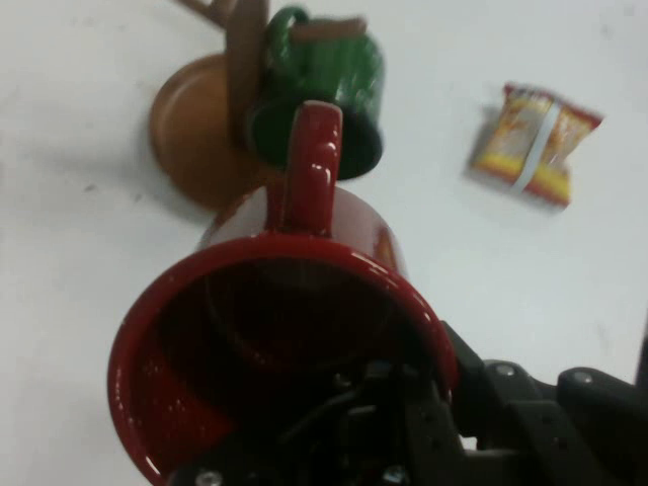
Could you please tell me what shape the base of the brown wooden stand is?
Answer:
The base of the stand is round.
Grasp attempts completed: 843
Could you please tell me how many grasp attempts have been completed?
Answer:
843 grasp attempts
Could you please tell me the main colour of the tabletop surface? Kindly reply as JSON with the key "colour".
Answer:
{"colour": "white"}
How far is the point at x=451, y=63 away from the red mug at x=284, y=345? (Unit: millimetres)
Answer:
~409 mm
Of the point at x=621, y=302 and the red mug at x=284, y=345, which has the smaller depth?
Answer:
The red mug at x=284, y=345
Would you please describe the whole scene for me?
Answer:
A red mug is close to the camera, with dark gripper parts along the bottom of the view. Behind it, a green mug hangs on a brown wooden stand with a round base. A small, shiny packet with a pale strip across it lies on the white surface to the right.
